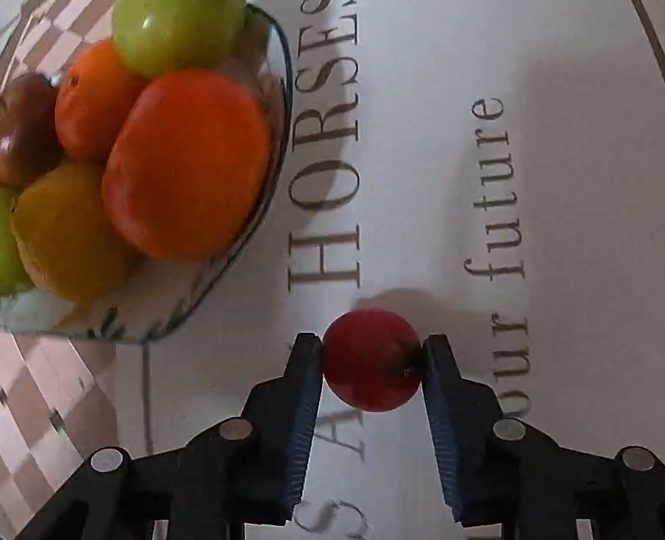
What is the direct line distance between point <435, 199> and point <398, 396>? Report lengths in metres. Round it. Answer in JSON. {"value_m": 0.07}
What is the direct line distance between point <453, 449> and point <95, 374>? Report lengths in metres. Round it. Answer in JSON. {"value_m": 0.19}
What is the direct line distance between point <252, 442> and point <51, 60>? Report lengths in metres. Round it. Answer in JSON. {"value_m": 0.37}
